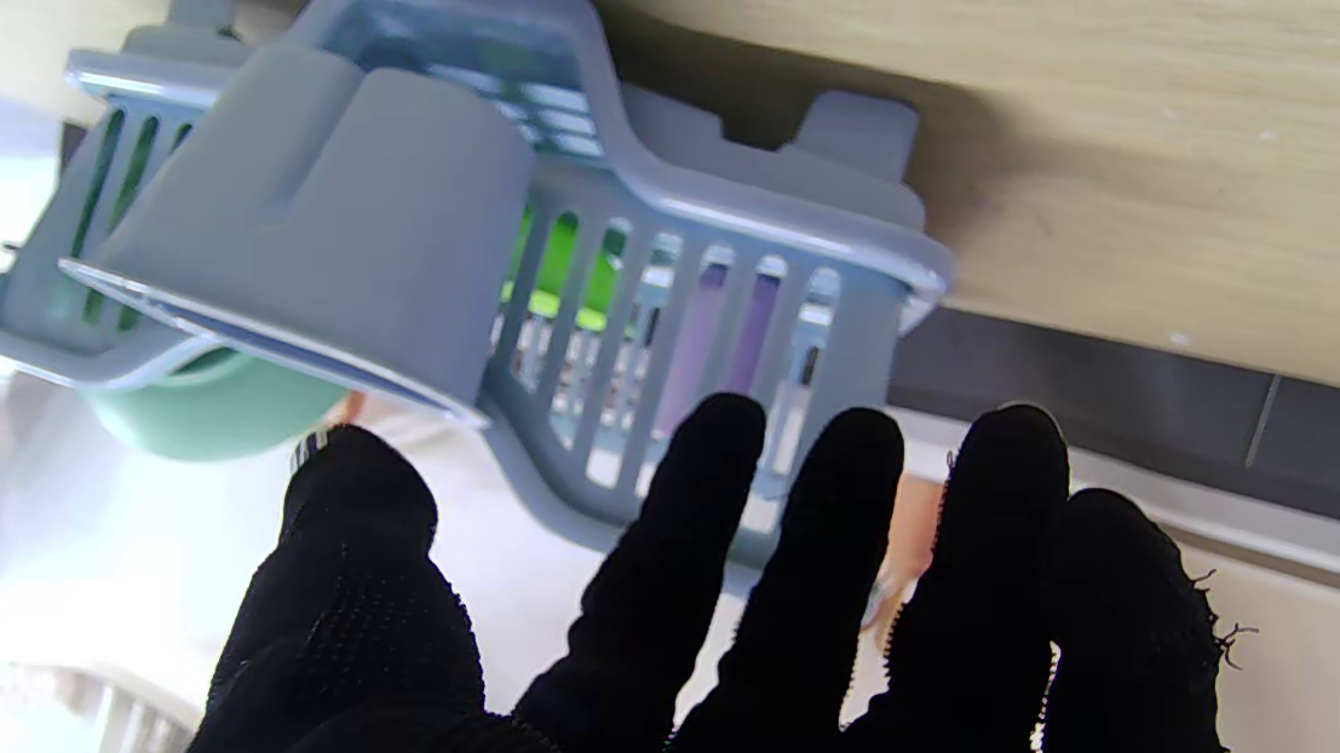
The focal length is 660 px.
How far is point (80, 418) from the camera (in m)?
0.928
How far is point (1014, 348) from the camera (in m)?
0.560
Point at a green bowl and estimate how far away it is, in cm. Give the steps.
Pixel: (233, 404)
Edge pixels: (202, 356), (233, 456)
Apparent size = sqrt((233 - 202)^2 + (456 - 356)^2) = 105 px
Physical size ≈ 4.6 cm
Depth = focal length * physical size / apparent size = 660 * 4.6 / 105 = 28.9 cm
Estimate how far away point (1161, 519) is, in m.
0.523
